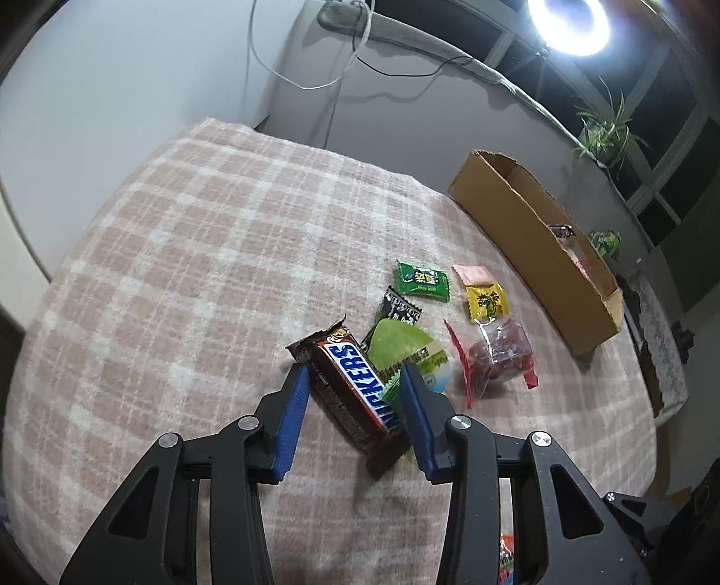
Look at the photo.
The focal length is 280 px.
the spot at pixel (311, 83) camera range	49 centimetres
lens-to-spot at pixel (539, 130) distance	50 centimetres
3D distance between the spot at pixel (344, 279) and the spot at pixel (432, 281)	7 centimetres
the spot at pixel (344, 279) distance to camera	17 centimetres
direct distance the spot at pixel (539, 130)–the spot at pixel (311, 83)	59 centimetres
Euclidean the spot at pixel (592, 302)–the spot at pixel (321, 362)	26 centimetres
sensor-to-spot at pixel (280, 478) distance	6 centimetres
